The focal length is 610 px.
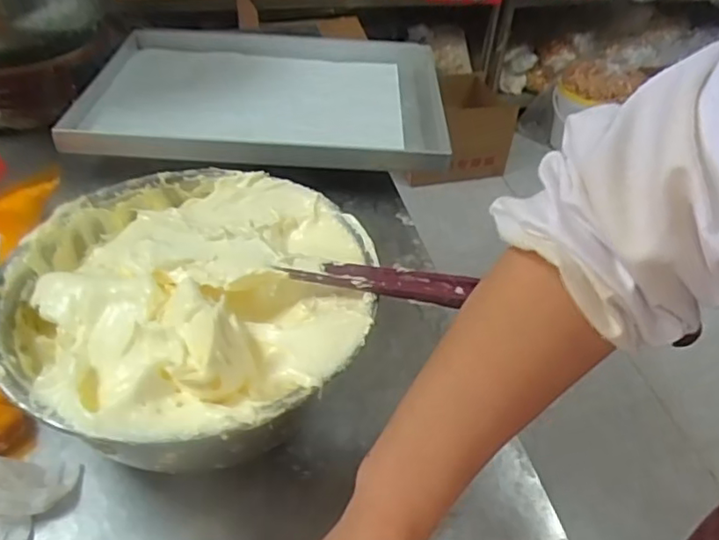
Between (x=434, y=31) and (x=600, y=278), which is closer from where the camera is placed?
(x=600, y=278)

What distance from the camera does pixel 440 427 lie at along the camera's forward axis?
1.068 ft

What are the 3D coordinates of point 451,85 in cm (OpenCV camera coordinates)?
(29.5, -59.0, 197.1)

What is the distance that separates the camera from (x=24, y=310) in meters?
0.433

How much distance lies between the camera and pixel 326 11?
176.1cm

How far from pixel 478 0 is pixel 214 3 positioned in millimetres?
797

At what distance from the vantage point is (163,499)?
0.430m

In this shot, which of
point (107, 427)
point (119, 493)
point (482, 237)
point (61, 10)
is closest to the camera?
point (107, 427)

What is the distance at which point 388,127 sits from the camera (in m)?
0.775

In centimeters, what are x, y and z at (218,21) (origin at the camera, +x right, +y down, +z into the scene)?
(-35.1, -61.7, 152.8)

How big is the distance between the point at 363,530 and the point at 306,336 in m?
0.127

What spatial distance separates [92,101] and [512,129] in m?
1.509

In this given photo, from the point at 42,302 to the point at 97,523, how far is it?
0.154m

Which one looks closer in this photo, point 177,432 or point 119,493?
point 177,432

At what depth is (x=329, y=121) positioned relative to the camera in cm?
77.1

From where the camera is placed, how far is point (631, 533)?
1.140 meters

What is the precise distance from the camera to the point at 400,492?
1.069 feet

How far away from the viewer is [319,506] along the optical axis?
43.6cm

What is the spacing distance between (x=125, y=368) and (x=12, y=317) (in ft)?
0.335

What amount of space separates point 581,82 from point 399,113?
1.286m

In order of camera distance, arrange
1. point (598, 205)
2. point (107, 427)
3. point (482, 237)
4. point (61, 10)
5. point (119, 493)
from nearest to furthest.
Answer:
point (598, 205) → point (107, 427) → point (119, 493) → point (61, 10) → point (482, 237)

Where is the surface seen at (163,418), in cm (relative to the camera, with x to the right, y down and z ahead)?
(-11.2, 8.4, 35.0)

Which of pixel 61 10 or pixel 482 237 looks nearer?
pixel 61 10
